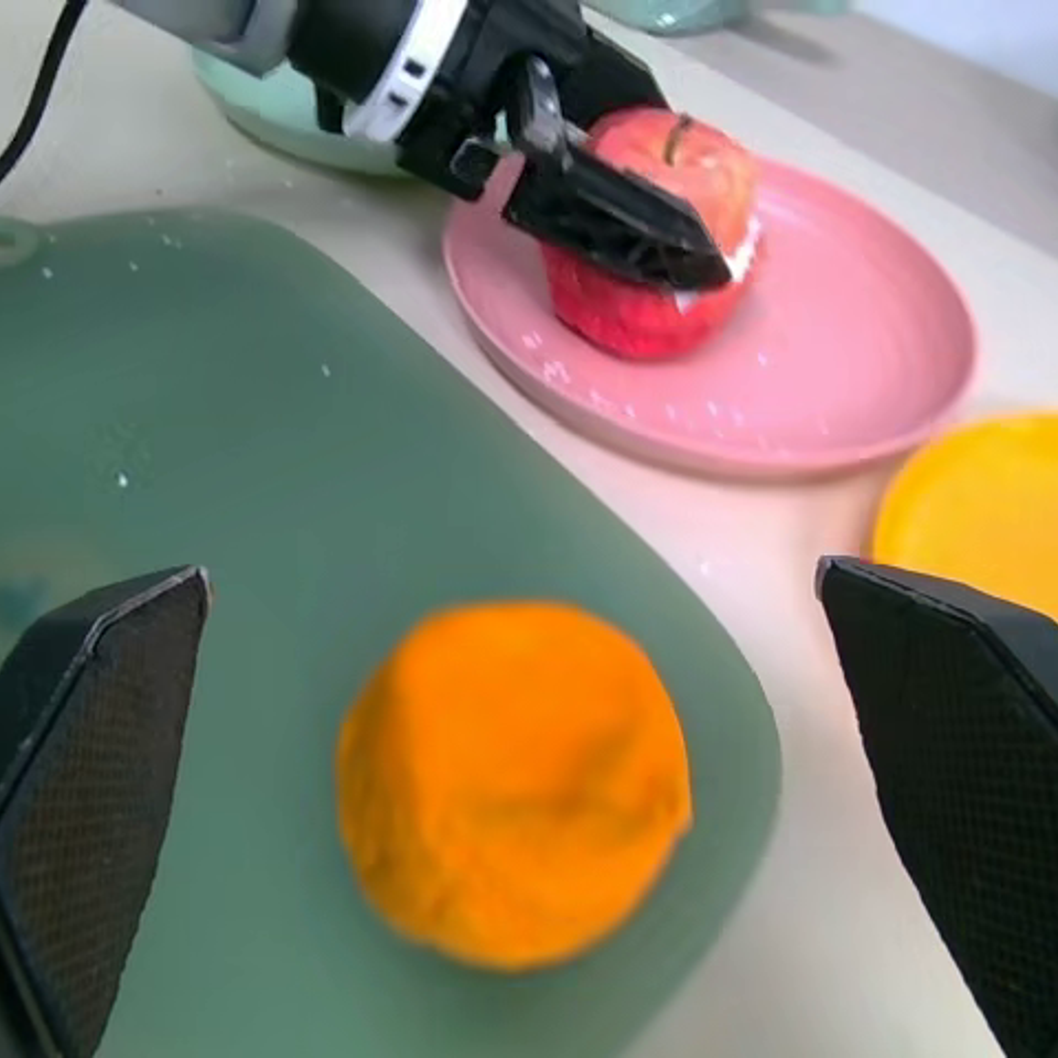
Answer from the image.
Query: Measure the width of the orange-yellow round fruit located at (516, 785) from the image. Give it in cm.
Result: That'd be about 6.6 centimetres.
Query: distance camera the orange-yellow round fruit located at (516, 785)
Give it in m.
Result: Maybe 0.149 metres.
